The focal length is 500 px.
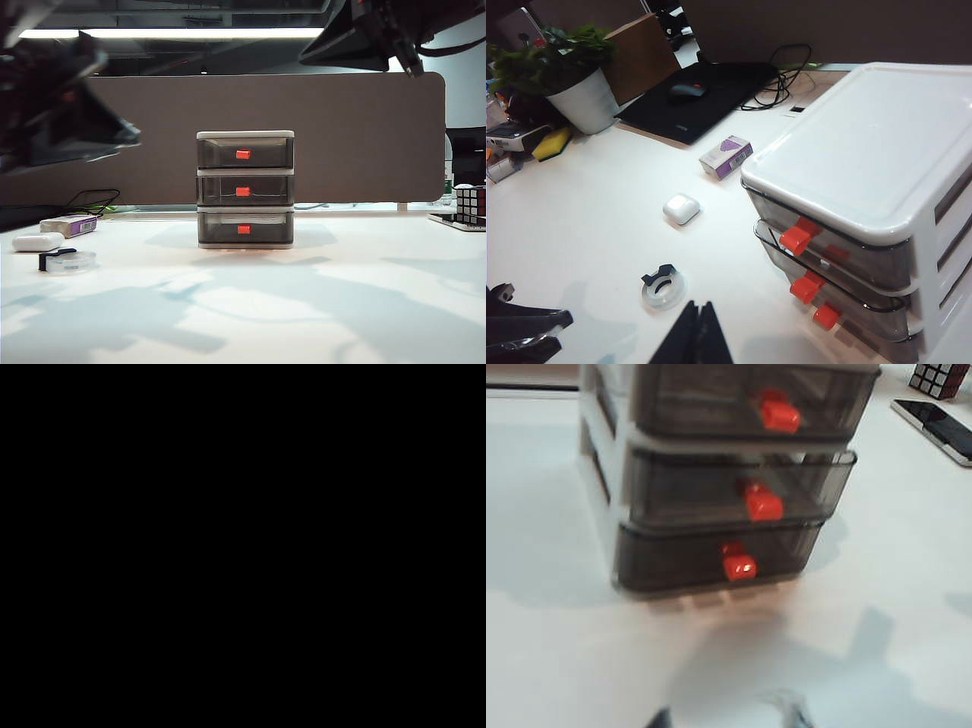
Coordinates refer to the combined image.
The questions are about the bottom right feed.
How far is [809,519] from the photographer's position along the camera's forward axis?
317mm

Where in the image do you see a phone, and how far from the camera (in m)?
[948,434], 0.617 m

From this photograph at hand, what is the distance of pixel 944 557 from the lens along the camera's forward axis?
16.28 inches

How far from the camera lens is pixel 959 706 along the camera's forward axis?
0.289m

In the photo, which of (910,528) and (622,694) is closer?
(622,694)

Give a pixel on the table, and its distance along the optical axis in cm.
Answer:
[948, 625], 34.4 cm

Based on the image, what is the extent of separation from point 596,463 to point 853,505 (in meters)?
0.225

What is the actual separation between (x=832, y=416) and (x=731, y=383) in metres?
0.067

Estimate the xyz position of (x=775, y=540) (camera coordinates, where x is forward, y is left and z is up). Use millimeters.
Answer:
(318, -29, 3)

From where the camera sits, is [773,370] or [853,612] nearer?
[773,370]

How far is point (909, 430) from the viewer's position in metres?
0.640

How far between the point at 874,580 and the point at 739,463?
0.162 metres

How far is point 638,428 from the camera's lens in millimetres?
245

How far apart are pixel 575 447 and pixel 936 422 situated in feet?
1.525

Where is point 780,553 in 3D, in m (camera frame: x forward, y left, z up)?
(0.328, -0.033, -0.005)

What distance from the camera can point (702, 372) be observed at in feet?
0.755

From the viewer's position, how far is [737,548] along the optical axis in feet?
1.012

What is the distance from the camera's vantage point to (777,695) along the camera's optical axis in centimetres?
27.3

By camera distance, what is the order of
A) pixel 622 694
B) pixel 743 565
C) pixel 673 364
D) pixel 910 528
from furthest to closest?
pixel 910 528 → pixel 743 565 → pixel 622 694 → pixel 673 364

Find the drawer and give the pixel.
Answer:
(716, 438)
